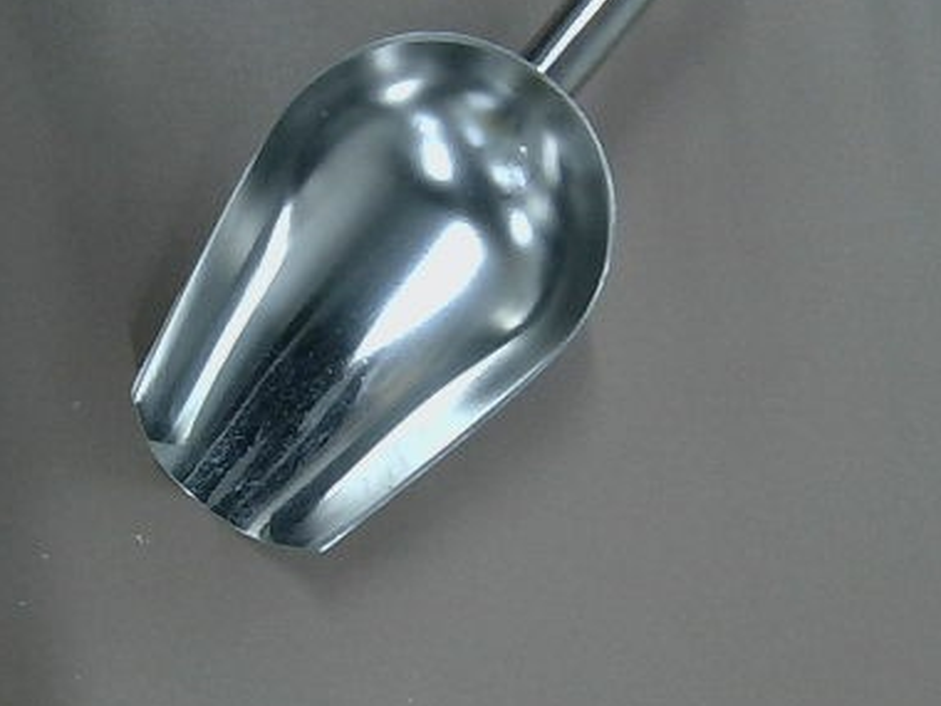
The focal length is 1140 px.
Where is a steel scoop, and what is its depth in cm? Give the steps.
Location: (367, 288)
Edge pixels: (314, 81), (608, 270)
Span in pixels = sqrt((608 - 314)**2 + (270 - 81)**2) = 350 px
True span ~ 9.5 cm
Distance = focal length * true span / span in pixels = 1140 * 9.5 / 350 = 30.9 cm
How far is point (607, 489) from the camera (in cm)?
34.3
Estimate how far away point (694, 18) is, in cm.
34.7
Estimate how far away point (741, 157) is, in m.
0.348
